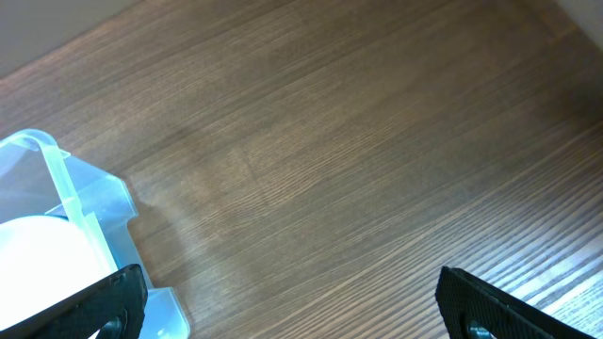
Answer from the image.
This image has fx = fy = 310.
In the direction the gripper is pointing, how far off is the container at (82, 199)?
0.179 m
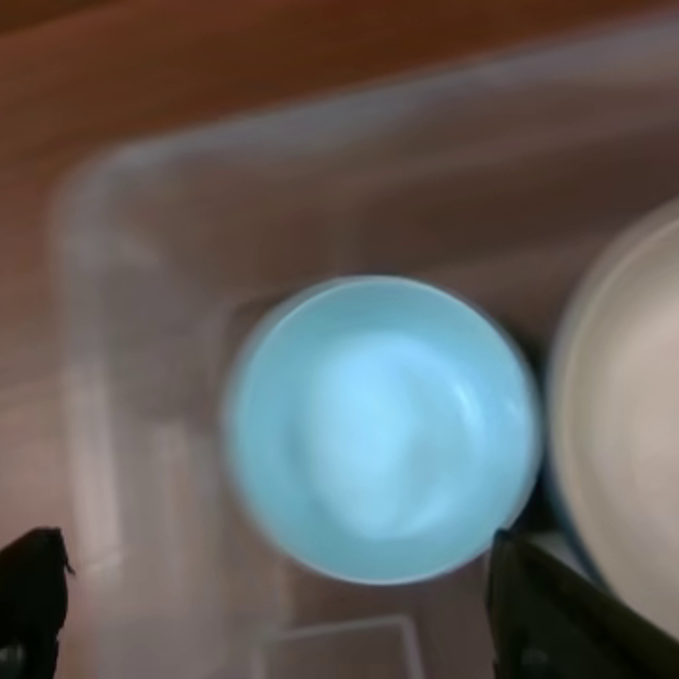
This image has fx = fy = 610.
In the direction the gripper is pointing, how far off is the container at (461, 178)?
0.195 m
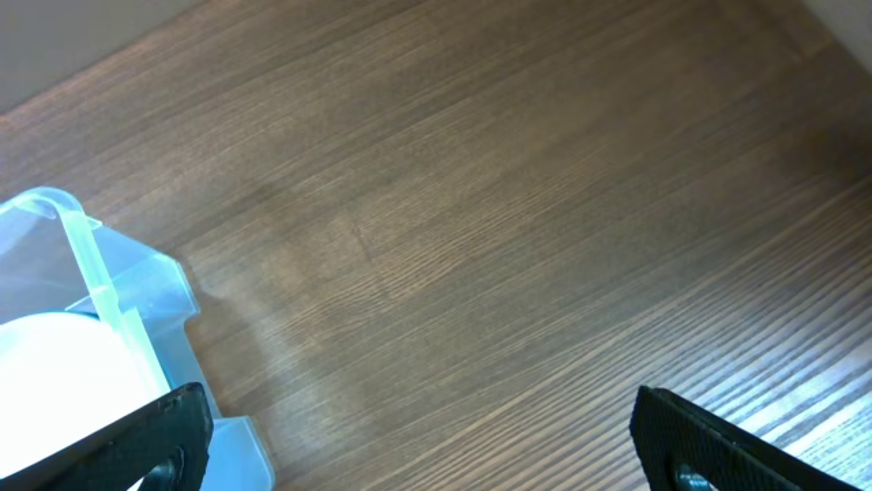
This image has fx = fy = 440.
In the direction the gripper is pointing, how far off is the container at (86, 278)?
0.166 m
